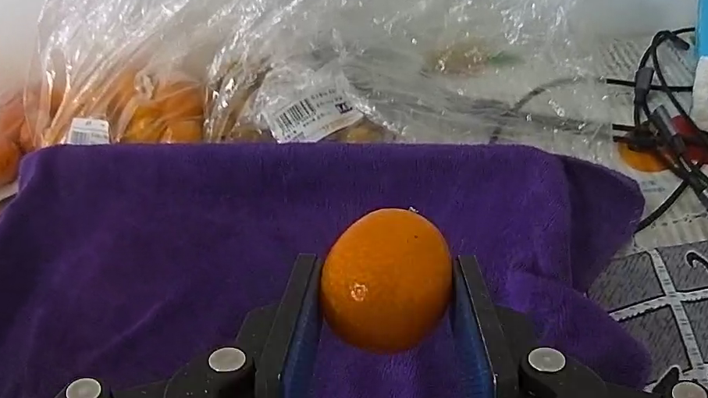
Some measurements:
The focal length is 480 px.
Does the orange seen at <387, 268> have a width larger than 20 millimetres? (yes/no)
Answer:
Yes
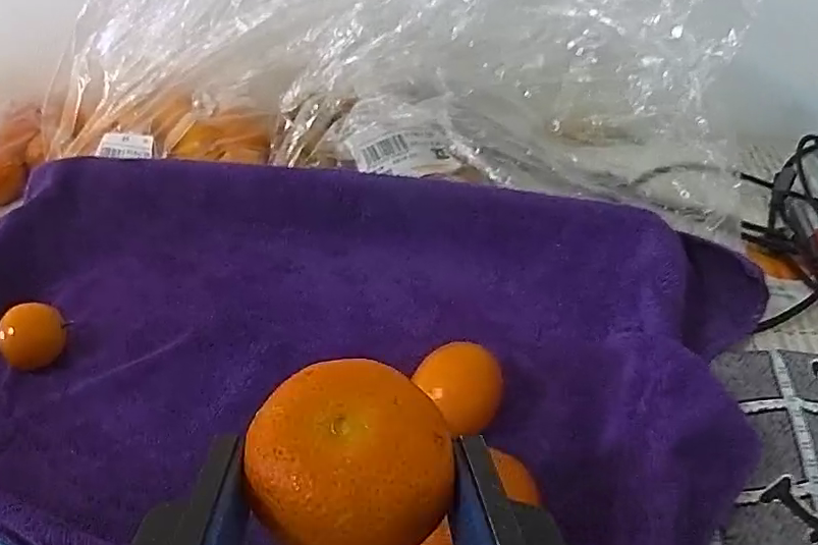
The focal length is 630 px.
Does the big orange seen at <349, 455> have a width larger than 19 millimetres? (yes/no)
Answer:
Yes
